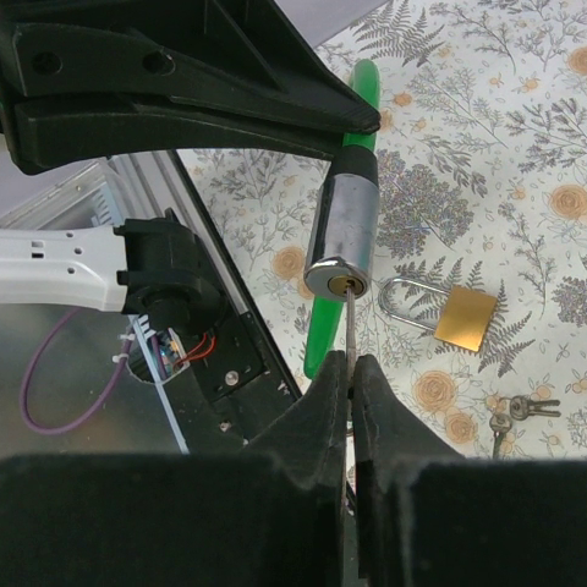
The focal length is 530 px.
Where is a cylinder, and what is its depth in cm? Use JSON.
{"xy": [338, 269], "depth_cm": 16.4}
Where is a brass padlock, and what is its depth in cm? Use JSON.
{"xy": [467, 311], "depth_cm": 50.7}
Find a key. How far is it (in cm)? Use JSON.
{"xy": [525, 409], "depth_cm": 47.9}
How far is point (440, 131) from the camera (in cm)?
60.5
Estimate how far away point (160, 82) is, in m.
0.178
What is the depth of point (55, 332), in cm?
63.6
